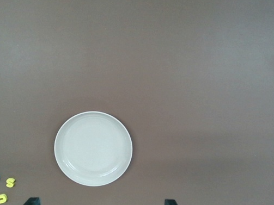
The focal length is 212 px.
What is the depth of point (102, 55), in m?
0.514
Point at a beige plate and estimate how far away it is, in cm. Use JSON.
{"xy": [93, 148], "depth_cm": 55.6}
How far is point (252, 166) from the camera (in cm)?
56.8
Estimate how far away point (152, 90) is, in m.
0.530
